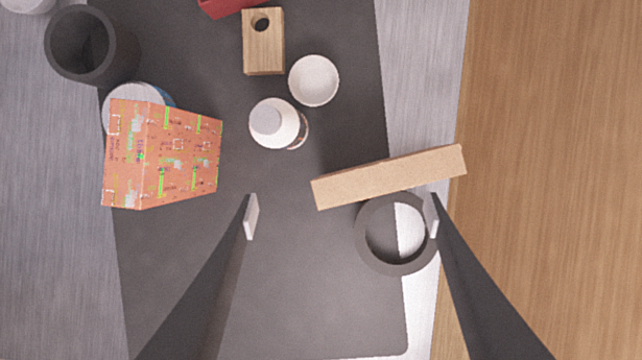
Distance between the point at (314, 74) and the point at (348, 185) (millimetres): 173 millimetres
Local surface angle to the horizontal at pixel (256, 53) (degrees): 0 deg
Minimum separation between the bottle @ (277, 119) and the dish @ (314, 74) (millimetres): 10 millimetres
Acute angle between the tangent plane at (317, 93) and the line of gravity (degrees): 90 deg
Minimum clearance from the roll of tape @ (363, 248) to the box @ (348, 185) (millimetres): 8 millimetres
